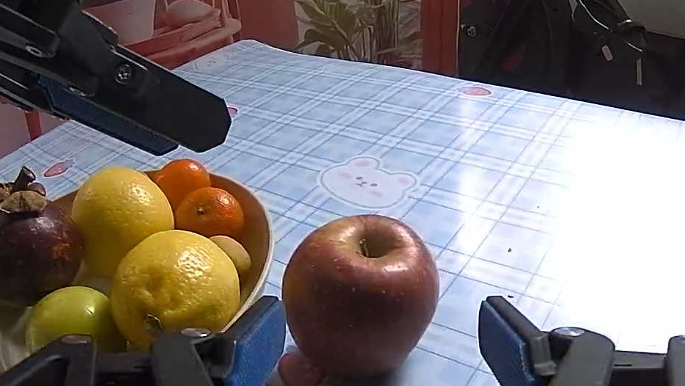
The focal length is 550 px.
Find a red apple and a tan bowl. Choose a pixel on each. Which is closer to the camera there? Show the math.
Red apple: at (360, 292), depth ≈ 19.4 cm
Tan bowl: at (261, 230), depth ≈ 27.1 cm
Compare the depths: 19.4 < 27.1
Closer to the camera: red apple
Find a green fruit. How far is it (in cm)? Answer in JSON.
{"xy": [70, 318], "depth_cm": 20.2}
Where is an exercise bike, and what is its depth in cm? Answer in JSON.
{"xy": [602, 17], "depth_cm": 83.5}
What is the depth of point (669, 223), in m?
0.321
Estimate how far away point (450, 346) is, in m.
0.241
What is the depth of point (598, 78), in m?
0.980
